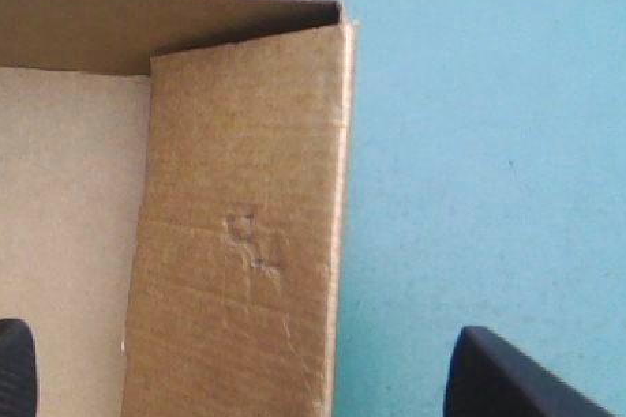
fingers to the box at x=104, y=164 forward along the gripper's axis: 19.9 centimeters
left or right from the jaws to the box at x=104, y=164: Left
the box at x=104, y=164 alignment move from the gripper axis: 6.3 centimeters to the left, 2.6 centimeters down
